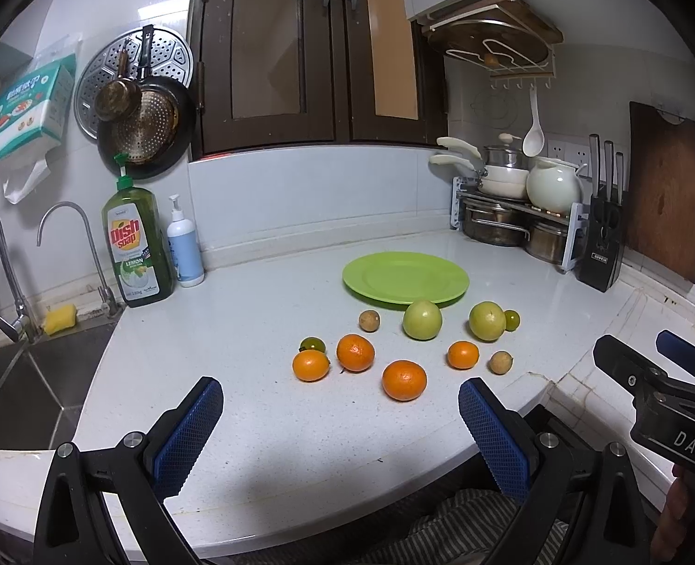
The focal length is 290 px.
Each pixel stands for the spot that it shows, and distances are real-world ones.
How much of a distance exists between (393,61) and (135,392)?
0.985m

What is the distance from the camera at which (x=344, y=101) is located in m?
0.656

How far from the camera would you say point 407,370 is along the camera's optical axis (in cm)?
25.0

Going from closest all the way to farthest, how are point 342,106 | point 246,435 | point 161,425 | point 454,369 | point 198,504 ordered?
point 161,425 → point 198,504 → point 246,435 → point 454,369 → point 342,106

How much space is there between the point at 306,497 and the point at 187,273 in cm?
47.8

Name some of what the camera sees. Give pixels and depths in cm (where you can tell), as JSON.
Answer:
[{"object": "round flat lime-green plate", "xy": [406, 276], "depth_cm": 51.5}, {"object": "white speckled stone countertop", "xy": [261, 317], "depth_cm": 40.7}, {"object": "small dark-green citrus", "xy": [512, 320], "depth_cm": 34.5}, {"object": "steel sink", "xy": [28, 382]}]

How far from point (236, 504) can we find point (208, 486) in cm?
3.0

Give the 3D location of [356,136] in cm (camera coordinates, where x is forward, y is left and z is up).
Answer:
(70.8, -2.7, 39.7)

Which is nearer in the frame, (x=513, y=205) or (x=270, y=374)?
(x=270, y=374)

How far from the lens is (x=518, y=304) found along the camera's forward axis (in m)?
0.419

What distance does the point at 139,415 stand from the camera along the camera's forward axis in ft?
0.730

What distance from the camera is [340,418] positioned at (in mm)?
241

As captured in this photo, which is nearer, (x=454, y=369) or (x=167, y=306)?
(x=454, y=369)

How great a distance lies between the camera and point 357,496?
168 mm

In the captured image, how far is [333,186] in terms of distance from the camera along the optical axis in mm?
670

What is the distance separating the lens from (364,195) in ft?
2.343

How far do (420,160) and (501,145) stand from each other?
0.251 meters

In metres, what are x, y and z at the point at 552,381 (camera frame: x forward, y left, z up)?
(0.254, -0.240, -0.110)
